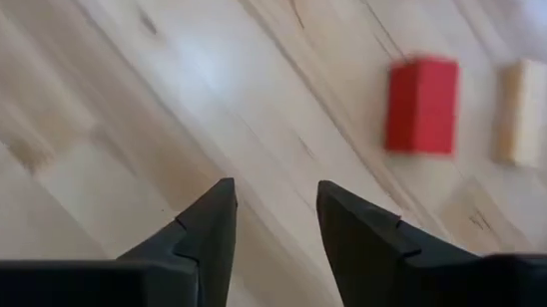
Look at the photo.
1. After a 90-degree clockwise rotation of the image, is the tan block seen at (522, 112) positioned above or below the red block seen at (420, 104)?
below
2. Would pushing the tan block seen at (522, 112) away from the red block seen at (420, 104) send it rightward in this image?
yes
